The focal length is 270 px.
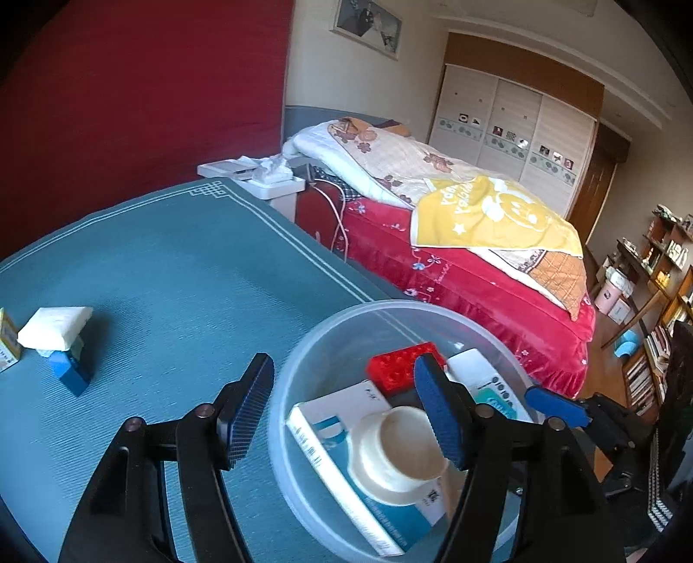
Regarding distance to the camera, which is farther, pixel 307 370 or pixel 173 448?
pixel 307 370

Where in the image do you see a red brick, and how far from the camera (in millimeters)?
(396,368), 203 millimeters

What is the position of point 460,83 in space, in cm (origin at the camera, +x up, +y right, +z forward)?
(297.6, 171.2, 264.8)

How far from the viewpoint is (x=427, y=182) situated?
1.24 m

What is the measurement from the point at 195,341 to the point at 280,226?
223 millimetres

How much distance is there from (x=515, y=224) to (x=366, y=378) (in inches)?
47.95

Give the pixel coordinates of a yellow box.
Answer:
(7, 342)

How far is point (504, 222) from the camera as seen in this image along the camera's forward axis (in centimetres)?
105.6

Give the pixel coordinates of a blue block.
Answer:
(69,375)

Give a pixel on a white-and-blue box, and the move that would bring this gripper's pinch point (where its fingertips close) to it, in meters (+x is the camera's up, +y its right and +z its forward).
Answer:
(329, 438), offset (-0.048, -0.006, 0.004)

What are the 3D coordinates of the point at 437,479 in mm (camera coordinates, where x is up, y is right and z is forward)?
(-118, 60, 127)

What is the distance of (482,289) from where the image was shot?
1.06 m

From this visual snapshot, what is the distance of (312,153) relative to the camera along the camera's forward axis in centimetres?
134.9

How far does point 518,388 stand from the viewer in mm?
198

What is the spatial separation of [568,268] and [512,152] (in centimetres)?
283.6

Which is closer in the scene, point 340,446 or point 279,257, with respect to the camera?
point 340,446

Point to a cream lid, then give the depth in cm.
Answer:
(403, 451), 12.0 cm

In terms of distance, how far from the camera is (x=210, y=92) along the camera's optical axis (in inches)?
34.93

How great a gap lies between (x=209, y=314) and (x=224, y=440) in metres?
0.19

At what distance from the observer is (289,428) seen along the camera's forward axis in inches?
5.62

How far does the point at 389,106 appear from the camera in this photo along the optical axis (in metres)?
2.33

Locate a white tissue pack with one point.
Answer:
(56, 327)

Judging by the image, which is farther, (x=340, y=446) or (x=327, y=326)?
(x=327, y=326)
